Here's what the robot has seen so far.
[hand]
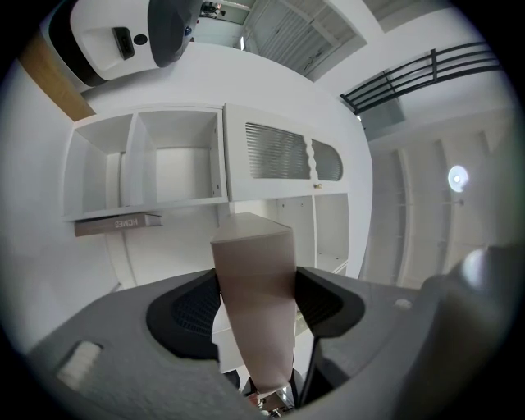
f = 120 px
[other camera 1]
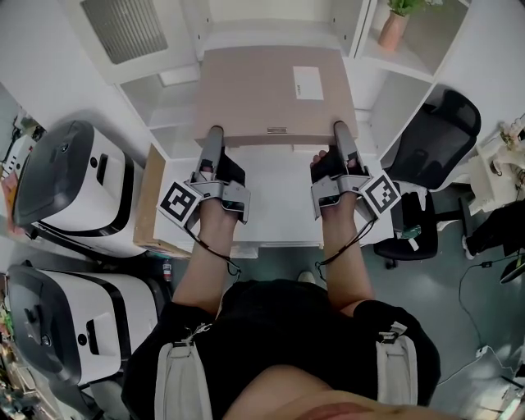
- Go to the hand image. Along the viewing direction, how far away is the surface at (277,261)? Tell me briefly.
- Maybe 82 mm.
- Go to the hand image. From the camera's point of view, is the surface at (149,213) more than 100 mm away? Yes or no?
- Yes
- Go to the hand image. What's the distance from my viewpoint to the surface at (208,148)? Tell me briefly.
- Approximately 519 mm.
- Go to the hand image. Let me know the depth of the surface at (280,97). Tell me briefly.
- Looks like 699 mm.
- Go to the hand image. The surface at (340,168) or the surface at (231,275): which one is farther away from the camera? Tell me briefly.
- The surface at (340,168) is further.
